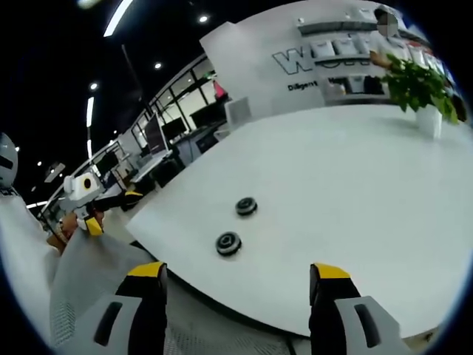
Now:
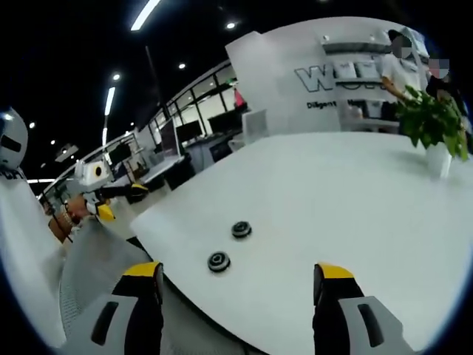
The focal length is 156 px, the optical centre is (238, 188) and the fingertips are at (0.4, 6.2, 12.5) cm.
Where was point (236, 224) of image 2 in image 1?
[240, 201]
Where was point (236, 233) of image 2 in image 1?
[241, 210]
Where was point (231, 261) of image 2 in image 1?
[242, 241]
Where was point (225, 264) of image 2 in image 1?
[235, 245]
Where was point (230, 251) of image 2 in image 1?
[239, 231]
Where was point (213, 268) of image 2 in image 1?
[223, 251]
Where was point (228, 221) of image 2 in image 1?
[229, 203]
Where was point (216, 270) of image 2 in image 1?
[226, 253]
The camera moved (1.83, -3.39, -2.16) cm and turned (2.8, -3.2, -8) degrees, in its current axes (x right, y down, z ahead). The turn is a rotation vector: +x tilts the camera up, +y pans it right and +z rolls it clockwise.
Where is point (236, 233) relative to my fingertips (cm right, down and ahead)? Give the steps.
In image 1: (241, 210)
Lens distortion: too large to triangulate
Depth ≈ 31.9 cm
Right of the camera ≈ -0.5 cm
Down from the camera ≈ 9.5 cm
From the fingertips = (right, down, depth) − fingertips = (-0.5, 9.5, 31.9) − (0.4, 6.2, 12.5) = (-0.9, 3.3, 19.4) cm
Is that point where the fingertips would close? no
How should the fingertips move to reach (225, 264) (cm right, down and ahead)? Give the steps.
In image 1: (235, 245)
Lens distortion: too large to triangulate
Depth ≈ 25.4 cm
Right of the camera ≈ -2.4 cm
Down from the camera ≈ 13.5 cm
From the fingertips = (right, down, depth) − fingertips = (-2.4, 13.5, 25.4) − (0.4, 6.2, 12.5) = (-2.8, 7.3, 12.9) cm
Is that point where the fingertips would close? no
